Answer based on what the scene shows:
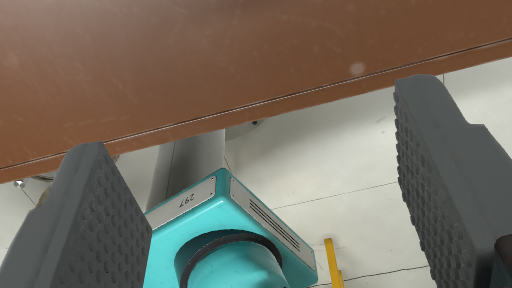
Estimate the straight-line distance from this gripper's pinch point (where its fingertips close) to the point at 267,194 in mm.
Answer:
1781

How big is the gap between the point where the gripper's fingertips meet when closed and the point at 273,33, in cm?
24.8

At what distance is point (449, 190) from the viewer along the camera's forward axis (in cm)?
8.5

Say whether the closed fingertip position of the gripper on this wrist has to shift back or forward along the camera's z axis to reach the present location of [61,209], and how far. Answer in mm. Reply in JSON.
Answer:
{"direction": "back", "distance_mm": 26}

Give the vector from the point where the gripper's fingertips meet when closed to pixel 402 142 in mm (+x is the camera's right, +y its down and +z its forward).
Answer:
(36, -6, -14)

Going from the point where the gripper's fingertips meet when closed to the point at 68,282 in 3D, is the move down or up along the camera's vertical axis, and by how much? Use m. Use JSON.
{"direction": "down", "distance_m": 0.023}

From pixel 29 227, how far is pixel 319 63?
0.306m

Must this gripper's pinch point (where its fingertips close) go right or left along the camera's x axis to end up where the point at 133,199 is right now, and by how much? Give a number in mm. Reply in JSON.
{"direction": "left", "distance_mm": 36}

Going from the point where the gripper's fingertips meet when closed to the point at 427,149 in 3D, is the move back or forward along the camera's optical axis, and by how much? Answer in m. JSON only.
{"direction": "back", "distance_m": 0.037}

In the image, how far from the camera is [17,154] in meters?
0.431

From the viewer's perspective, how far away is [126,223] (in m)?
0.128

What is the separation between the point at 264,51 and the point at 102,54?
0.415ft

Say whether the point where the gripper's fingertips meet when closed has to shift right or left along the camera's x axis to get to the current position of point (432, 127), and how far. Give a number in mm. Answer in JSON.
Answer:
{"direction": "right", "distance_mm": 36}

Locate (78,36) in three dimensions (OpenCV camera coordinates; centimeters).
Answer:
(-13.5, -8.1, 35.9)

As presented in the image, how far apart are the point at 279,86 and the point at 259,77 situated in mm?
19

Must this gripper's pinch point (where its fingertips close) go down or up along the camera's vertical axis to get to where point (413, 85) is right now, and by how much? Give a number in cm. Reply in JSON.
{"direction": "up", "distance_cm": 1.9}

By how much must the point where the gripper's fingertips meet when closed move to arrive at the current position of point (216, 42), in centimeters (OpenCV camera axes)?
(-3.1, -8.4, 23.4)

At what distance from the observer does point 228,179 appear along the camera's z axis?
2.533 ft

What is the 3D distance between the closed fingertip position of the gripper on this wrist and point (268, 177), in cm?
171.5

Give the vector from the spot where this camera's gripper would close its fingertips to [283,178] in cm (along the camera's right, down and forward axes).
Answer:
(10.7, 12.9, 171.5)
